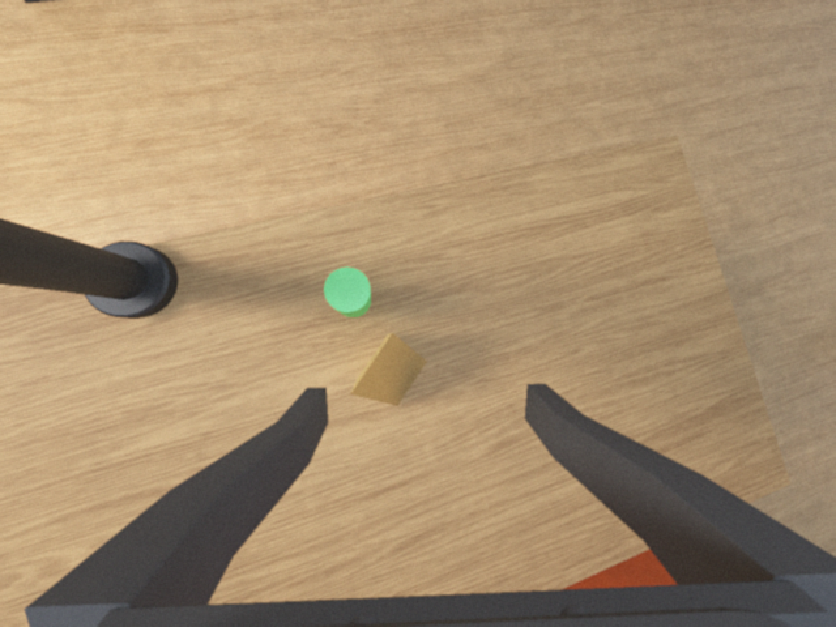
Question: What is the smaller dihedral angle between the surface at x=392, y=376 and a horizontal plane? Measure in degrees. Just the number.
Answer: 60

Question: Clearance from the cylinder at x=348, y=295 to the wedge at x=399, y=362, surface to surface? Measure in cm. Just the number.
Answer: 4.1

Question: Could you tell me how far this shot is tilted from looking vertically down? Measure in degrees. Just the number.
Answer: 9

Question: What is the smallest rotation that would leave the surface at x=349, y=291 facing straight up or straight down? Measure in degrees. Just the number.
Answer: 0

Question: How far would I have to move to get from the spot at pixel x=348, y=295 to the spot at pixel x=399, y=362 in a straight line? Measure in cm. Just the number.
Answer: 9.2

